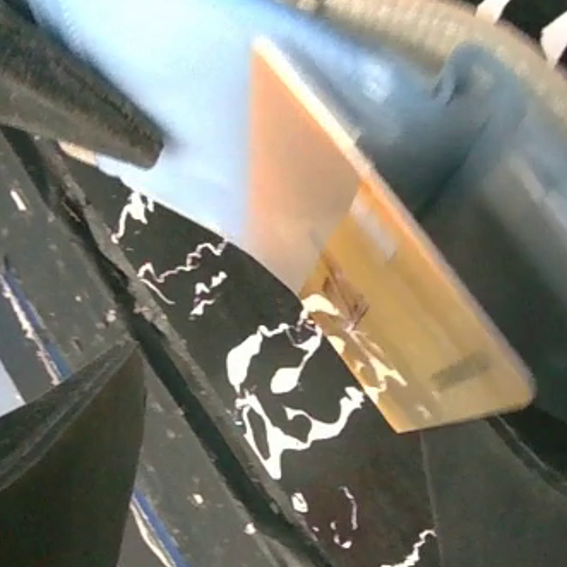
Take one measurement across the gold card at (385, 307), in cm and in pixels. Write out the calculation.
Actual size ≈ 5.2 cm
Endpoints: (250, 125), (467, 418)
Apparent size = √((467 − 250)² + (418 − 125)²) = 365 px
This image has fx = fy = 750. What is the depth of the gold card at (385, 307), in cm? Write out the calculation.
Distance from the camera = focal length × actual size ÷ apparent size = 750 × 5.2 ÷ 365 = 10.7 cm
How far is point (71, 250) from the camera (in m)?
0.305
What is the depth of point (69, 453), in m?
0.096
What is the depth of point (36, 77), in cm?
11.2
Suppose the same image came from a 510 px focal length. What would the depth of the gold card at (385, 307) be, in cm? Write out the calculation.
Distance from the camera = focal length × actual size ÷ apparent size = 510 × 5.2 ÷ 365 = 7.3 cm
